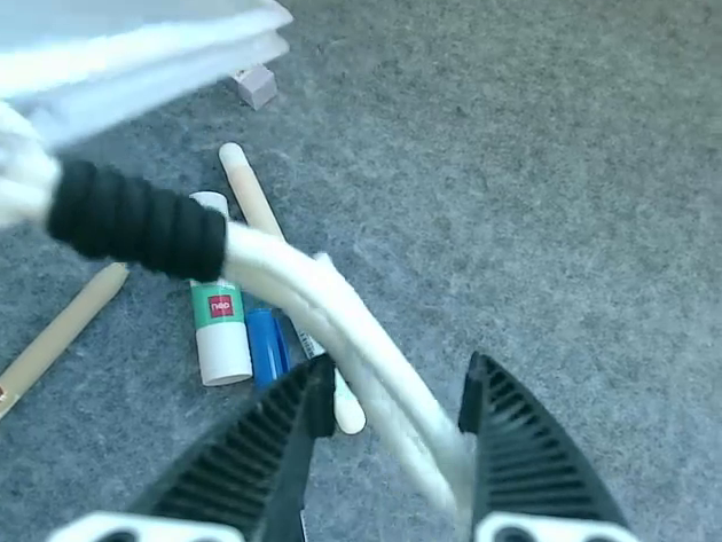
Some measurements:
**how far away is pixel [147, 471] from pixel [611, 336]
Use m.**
0.21

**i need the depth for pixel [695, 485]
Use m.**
0.22

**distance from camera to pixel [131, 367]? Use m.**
0.21

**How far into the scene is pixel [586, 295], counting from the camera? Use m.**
0.24

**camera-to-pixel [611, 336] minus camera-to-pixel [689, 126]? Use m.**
-0.04

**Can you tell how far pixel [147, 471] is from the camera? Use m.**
0.20

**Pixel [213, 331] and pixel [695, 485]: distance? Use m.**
0.21

